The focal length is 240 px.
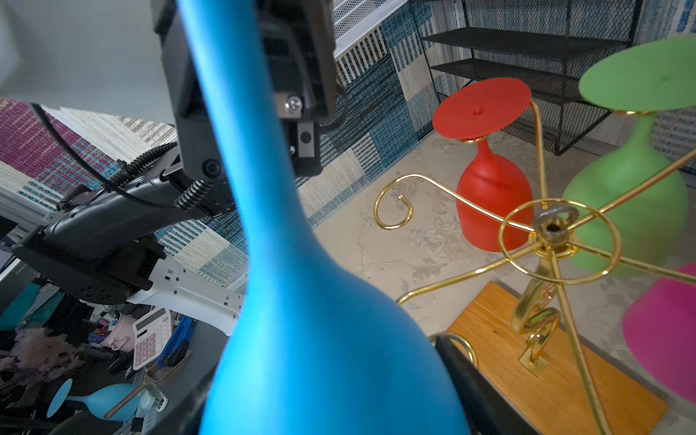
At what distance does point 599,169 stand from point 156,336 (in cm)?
106.6

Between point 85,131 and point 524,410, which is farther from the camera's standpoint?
point 85,131

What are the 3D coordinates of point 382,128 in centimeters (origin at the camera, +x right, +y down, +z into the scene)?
(11.9, -25.1, 75.9)

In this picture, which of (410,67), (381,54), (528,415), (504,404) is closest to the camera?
(504,404)

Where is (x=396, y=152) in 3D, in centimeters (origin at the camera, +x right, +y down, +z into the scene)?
(17.4, -19.7, 82.5)

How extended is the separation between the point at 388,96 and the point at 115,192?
66.1cm

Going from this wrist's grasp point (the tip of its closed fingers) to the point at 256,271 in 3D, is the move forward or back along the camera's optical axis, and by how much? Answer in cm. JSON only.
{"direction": "back", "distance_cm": 3.7}

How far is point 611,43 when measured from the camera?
1.236 ft

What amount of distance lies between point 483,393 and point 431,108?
2.782ft

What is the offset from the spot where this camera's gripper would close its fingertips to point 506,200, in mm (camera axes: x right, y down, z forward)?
(170, -65, 161)

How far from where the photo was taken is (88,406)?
0.65m

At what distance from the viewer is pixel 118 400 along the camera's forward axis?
0.67 m

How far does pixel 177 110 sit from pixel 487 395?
133 mm

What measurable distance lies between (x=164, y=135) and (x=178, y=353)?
0.57 m

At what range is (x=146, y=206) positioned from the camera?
24.9 centimetres

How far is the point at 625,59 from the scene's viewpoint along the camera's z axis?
0.560 ft

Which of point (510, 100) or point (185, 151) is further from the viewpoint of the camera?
point (510, 100)

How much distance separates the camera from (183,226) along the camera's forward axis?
679 mm

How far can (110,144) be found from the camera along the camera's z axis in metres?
0.53

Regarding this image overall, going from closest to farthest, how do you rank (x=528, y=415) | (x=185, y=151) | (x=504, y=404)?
(x=504, y=404) < (x=185, y=151) < (x=528, y=415)

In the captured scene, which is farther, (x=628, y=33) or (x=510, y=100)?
(x=628, y=33)

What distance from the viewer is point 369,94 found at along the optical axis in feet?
2.26

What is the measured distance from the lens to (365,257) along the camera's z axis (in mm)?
612

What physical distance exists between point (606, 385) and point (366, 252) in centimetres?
43.0

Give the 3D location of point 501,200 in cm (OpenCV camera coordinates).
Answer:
(16.4, -1.4, 25.5)

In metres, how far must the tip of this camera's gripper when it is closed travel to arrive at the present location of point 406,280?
0.46

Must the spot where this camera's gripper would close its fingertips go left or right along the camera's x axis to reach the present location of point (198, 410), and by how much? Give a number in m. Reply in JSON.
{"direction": "left", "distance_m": 0.036}
